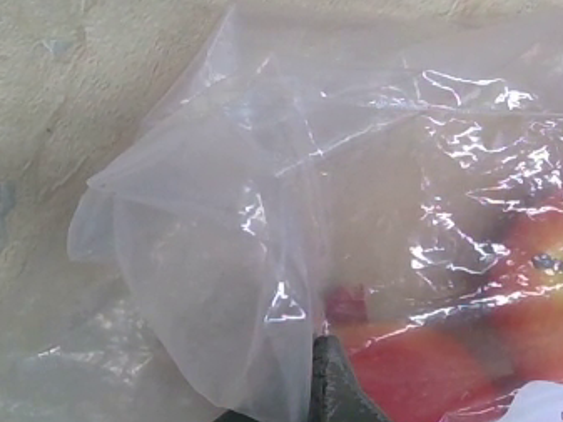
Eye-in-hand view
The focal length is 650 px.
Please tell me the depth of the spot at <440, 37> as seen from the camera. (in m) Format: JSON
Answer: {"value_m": 0.184}
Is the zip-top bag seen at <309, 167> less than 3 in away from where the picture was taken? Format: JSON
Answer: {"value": false}
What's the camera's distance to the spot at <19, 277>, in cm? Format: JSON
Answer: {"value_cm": 16.3}
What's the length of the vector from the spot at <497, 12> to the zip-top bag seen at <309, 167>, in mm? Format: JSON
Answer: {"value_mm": 74}
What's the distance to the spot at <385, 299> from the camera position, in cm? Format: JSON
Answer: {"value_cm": 19.8}
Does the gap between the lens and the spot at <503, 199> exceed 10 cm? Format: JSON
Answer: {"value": true}
